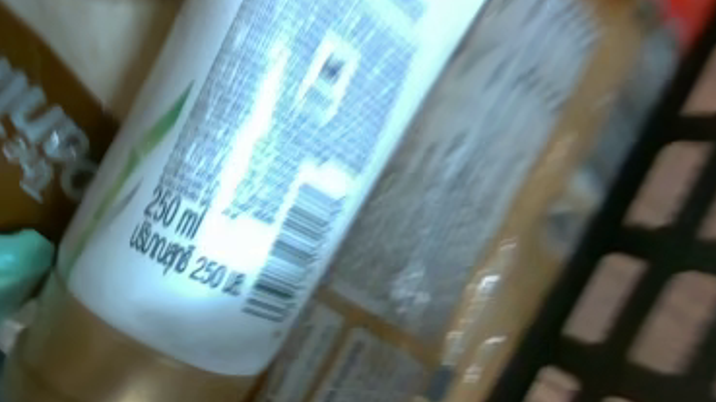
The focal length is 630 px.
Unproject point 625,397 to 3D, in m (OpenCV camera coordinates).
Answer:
(0.064, 0.047, 0.154)

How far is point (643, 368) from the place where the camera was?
15.5cm

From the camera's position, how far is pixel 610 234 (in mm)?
181

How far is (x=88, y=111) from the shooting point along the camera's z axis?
135mm

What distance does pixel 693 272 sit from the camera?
0.158m

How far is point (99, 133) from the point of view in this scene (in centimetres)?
13.7

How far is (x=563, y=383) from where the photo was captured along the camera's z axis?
6.57 inches

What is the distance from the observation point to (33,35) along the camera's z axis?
0.130 m

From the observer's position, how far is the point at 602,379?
16.0 cm

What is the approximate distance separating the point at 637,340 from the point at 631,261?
0.074 feet

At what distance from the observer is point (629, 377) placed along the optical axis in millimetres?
156

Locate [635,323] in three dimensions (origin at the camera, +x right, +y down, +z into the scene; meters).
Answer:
(0.069, 0.031, 0.162)

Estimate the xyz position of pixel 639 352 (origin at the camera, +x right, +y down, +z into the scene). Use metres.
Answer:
(0.068, 0.037, 0.158)
